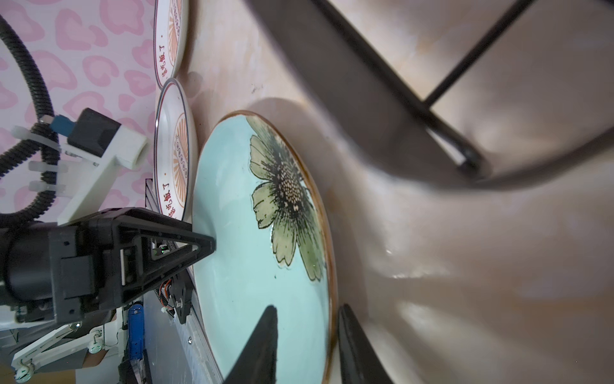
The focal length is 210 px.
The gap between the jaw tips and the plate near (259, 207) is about 82 millimetres.
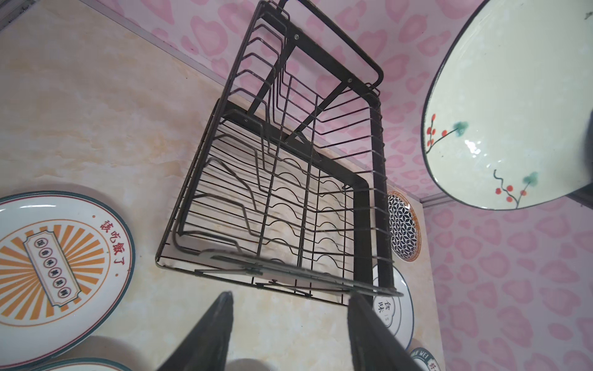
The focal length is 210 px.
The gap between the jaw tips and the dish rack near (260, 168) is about 374 millimetres.
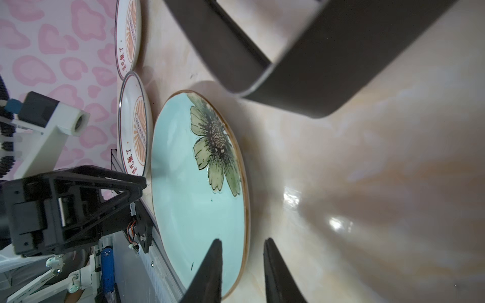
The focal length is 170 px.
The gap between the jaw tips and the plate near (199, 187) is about 104 millimetres.
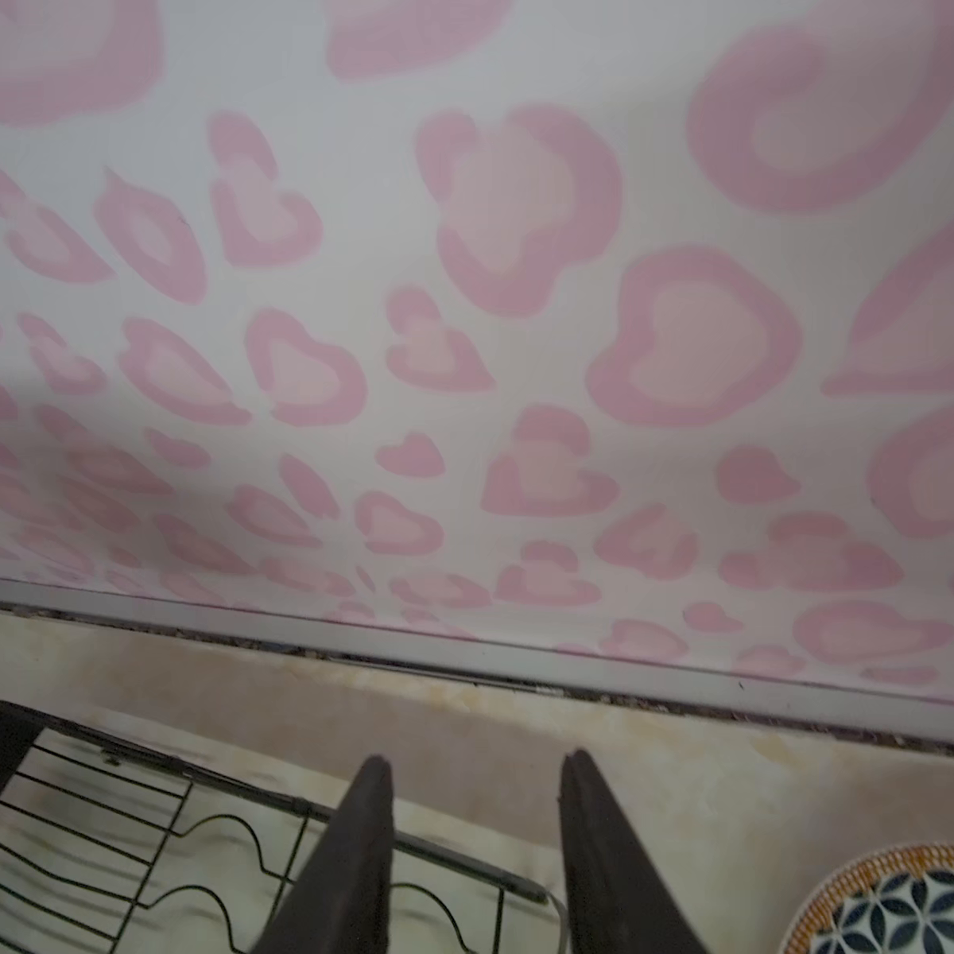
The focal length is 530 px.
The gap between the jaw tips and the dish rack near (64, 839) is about 435 millimetres.
